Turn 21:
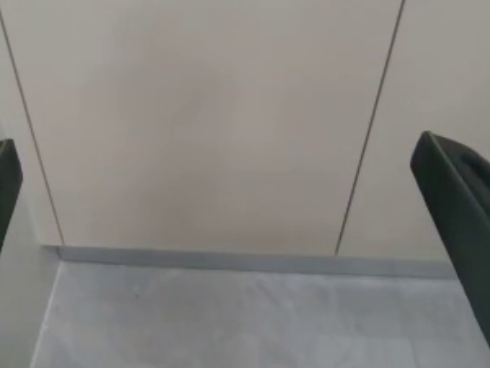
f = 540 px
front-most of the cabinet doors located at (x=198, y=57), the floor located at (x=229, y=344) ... the cabinet doors
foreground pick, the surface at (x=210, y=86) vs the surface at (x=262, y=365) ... the surface at (x=210, y=86)
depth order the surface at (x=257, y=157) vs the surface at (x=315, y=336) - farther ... the surface at (x=315, y=336)
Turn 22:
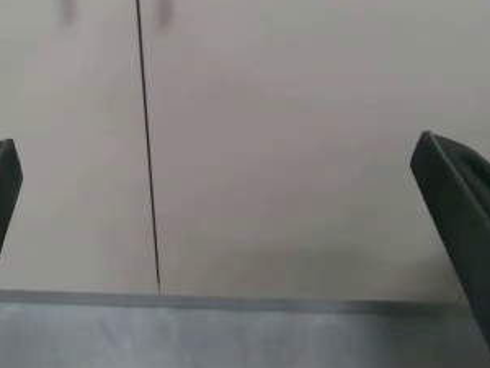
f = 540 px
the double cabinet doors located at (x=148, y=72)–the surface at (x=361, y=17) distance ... 17.6 cm
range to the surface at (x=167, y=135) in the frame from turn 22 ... 49.1 cm
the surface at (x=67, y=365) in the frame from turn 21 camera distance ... 71.3 cm
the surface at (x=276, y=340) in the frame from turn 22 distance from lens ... 74.7 cm
